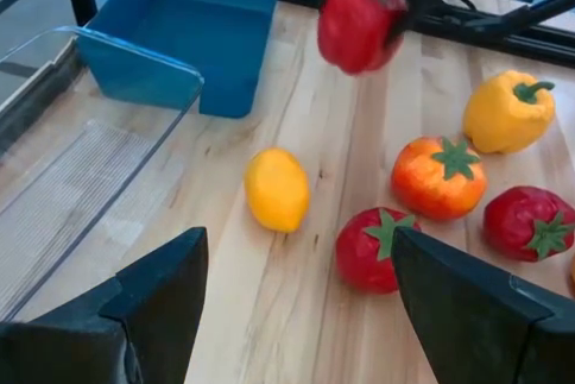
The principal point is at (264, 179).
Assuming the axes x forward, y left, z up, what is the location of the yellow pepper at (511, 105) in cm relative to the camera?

[38.1, -24.6, 7.5]

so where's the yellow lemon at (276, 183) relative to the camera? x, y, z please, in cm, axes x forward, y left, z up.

[31.8, -0.9, -0.3]

